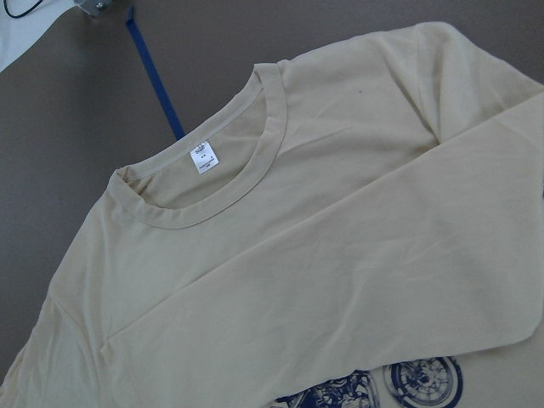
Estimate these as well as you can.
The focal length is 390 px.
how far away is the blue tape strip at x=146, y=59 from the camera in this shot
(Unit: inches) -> around 15.3 inches
